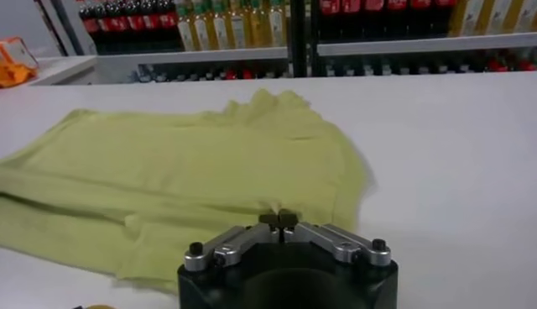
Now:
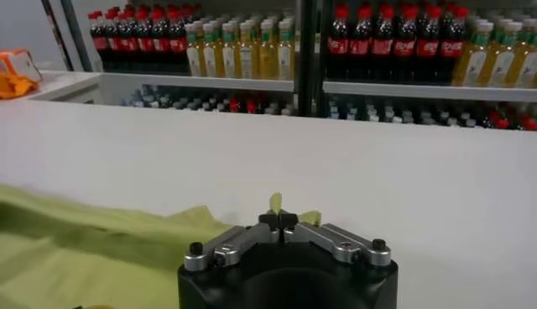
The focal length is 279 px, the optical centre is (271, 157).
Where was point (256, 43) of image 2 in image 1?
[246, 10]
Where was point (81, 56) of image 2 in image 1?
[73, 41]
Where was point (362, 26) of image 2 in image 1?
out of view
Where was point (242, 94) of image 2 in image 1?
[238, 66]
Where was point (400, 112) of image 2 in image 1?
[397, 70]
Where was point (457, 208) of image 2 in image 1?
[442, 147]
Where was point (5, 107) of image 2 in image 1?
[8, 95]
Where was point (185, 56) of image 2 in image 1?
[177, 31]
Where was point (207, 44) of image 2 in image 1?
[198, 17]
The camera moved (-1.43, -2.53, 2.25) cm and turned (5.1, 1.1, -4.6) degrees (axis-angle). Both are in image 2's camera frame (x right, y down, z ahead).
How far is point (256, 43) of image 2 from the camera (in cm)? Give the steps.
Match in image 1: (246, 10)
Lens distortion: small
Corrected for the turn = (246, 10) rotated by (-5.1, -1.1, 4.6) degrees = (252, 39)
Disparity in x = 252 - 256 = -4 px, too small to triangulate
Depth by eye: about 101.1 cm
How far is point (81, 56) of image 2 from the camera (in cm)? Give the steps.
Match in image 1: (73, 41)
Lens distortion: small
Corrected for the turn = (73, 41) rotated by (-5.1, -1.1, 4.6) degrees = (81, 53)
Disparity in y = 53 - 56 = -3 px, too small to triangulate
Depth by eye: about 185.9 cm
